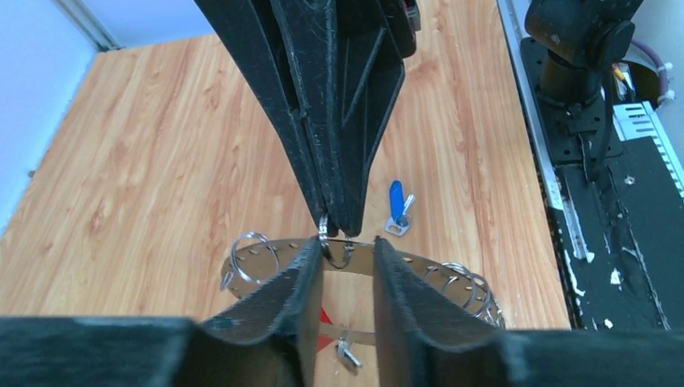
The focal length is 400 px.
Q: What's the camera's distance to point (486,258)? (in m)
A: about 0.395 m
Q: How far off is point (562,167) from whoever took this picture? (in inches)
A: about 16.8 in
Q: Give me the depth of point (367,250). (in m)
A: about 0.146 m
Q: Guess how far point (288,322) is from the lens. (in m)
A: about 0.076 m
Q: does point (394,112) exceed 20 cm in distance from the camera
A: yes
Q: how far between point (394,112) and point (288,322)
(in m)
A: about 0.468 m
